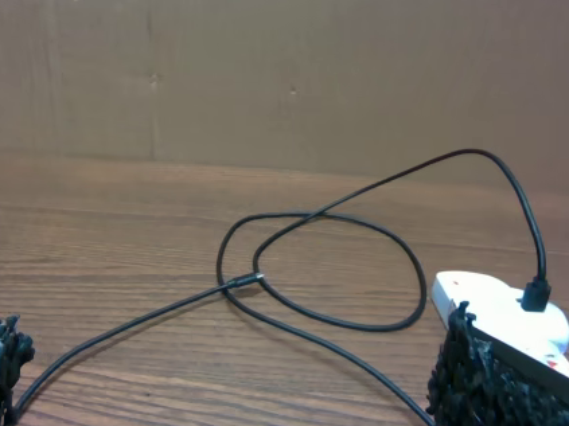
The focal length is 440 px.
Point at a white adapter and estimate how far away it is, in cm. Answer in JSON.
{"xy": [533, 331], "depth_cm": 27.9}
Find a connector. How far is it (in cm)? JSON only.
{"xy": [536, 294], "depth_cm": 28.4}
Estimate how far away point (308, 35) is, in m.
0.561
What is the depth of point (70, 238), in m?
0.455
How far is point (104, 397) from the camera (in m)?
0.287
